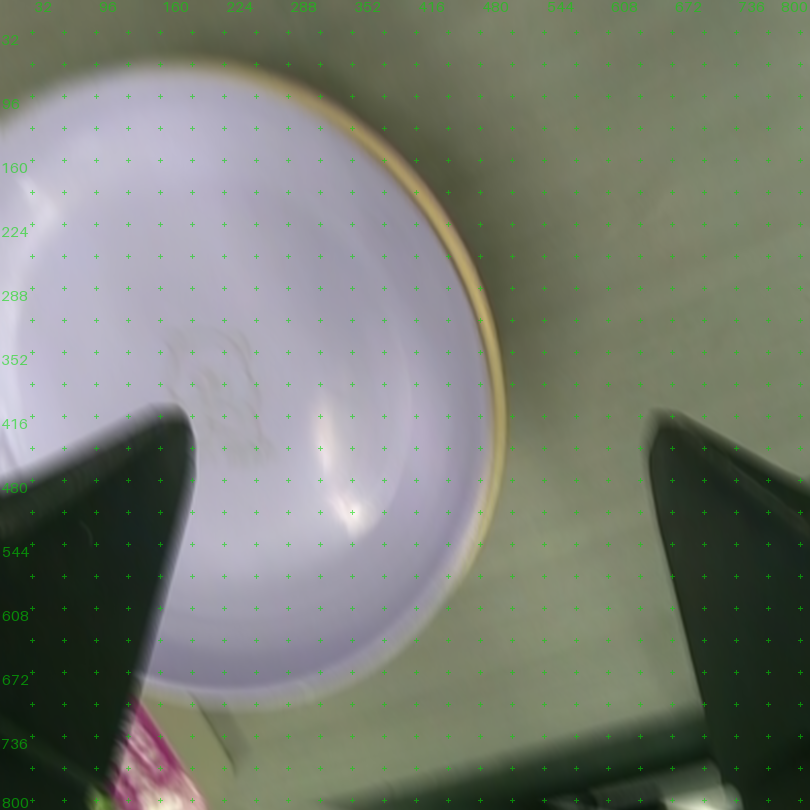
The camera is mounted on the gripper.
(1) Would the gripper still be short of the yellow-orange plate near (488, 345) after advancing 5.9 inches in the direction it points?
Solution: No
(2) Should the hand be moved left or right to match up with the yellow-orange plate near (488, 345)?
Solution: Right
